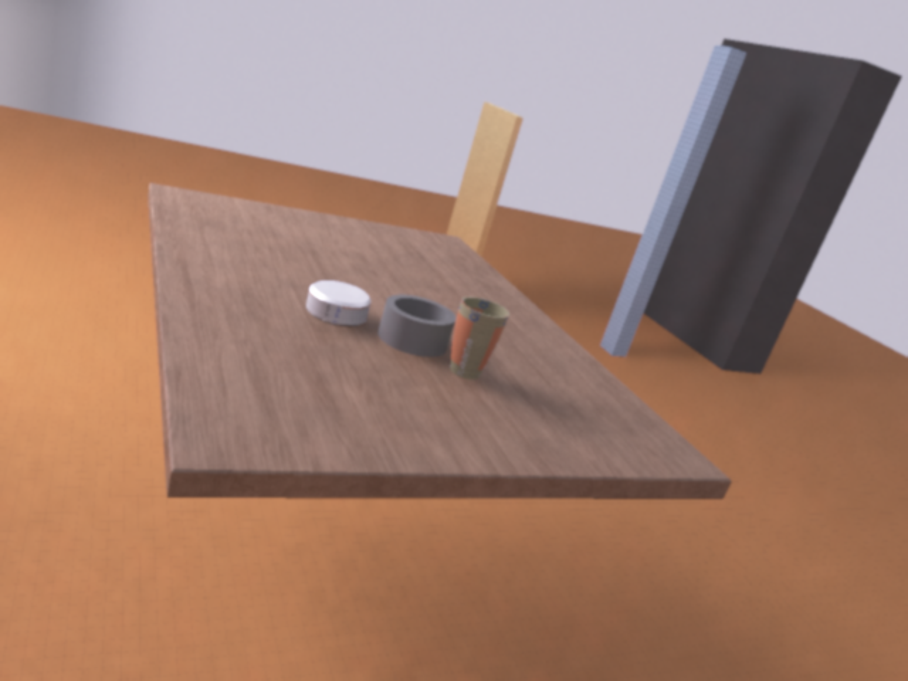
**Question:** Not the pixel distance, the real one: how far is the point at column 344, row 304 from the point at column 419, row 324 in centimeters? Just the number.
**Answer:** 11

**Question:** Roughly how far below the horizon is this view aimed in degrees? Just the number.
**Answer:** 21

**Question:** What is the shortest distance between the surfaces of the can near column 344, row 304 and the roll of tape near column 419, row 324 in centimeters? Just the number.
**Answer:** 2

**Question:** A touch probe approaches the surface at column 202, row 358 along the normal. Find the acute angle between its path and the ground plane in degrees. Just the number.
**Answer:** 90

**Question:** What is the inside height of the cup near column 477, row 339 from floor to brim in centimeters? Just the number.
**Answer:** 9

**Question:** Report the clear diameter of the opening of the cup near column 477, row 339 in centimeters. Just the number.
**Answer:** 6

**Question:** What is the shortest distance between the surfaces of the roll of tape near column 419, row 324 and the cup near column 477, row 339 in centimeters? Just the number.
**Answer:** 2

